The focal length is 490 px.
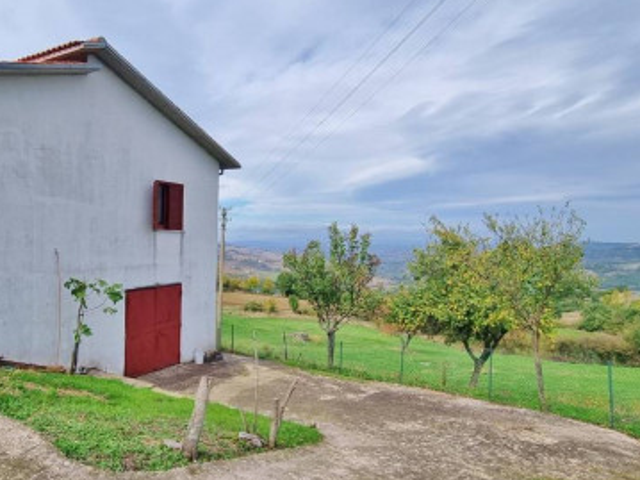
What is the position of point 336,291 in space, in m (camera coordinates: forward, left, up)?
(17.88, -0.44, -1.87)

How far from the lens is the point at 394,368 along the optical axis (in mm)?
24465

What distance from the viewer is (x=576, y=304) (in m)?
12.6

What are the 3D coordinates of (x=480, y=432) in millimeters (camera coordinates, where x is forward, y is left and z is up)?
(8722, -2593, -3236)

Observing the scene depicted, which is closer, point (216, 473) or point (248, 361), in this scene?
point (216, 473)

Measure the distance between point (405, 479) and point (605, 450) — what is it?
4302 mm

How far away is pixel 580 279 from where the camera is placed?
38.8ft

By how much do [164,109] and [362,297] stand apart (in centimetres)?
937

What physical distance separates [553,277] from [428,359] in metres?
20.0

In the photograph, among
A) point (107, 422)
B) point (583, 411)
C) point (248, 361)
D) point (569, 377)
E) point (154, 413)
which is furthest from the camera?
point (569, 377)

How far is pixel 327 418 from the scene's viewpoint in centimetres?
904

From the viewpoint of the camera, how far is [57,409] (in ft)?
19.8

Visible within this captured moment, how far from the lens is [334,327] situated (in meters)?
18.2

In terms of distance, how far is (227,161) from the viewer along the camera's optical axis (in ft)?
52.5

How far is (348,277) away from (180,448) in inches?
500

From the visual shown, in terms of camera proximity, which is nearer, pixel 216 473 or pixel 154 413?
pixel 216 473

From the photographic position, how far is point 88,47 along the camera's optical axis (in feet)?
32.7

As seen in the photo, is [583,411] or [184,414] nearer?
[184,414]

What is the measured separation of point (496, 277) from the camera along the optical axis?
40.0 feet

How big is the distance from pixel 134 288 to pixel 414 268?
9828mm

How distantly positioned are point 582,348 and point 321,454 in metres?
38.9

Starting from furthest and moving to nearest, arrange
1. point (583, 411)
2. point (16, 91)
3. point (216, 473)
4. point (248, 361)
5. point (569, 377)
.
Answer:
point (569, 377) > point (248, 361) > point (583, 411) > point (16, 91) > point (216, 473)

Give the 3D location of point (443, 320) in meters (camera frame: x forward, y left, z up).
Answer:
(16.71, -3.82, -2.62)
